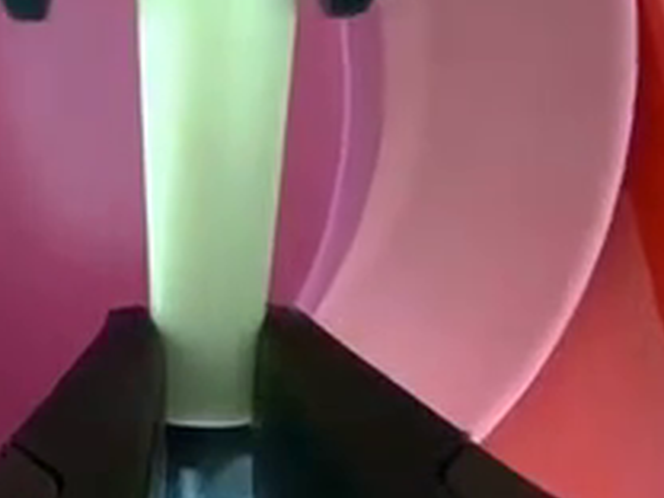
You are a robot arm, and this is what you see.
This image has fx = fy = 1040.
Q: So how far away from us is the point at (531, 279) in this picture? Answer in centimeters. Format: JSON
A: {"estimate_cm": 21.3}
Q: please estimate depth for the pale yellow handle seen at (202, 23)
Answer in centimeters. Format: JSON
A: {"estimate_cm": 9.6}
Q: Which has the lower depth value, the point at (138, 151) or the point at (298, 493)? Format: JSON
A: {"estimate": "point at (298, 493)"}
